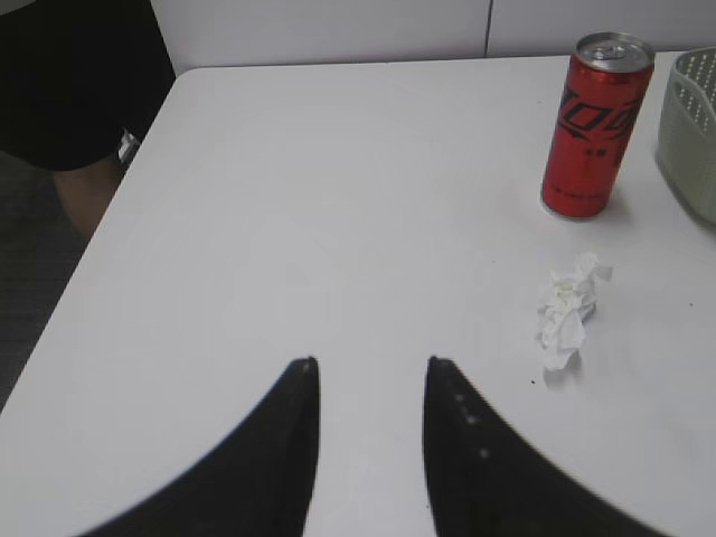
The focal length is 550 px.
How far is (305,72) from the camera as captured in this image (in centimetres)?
67.0

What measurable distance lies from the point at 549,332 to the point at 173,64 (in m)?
0.58

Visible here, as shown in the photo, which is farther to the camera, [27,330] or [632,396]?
[27,330]

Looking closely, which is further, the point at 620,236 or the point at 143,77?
the point at 143,77

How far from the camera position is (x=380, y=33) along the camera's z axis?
2.134 feet

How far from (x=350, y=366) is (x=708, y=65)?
415 mm

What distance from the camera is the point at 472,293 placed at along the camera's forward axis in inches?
16.51

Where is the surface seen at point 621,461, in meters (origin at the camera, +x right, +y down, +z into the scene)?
(0.155, 0.124, 0.327)

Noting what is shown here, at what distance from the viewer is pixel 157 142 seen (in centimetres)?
59.5

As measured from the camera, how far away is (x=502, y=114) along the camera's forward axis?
57.6 cm

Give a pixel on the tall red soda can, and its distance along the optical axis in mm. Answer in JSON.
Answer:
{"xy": [593, 124], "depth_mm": 402}

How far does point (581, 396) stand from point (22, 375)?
0.39m

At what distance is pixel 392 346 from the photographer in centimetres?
39.2

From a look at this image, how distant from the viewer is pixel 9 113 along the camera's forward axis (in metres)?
0.83

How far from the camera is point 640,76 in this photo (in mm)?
374

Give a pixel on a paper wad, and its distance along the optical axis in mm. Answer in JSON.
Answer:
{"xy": [570, 310], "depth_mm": 376}

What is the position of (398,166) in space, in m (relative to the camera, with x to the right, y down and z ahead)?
(0.039, -0.081, 0.531)

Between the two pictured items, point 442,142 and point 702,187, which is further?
point 442,142

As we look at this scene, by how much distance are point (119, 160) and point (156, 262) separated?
673 mm
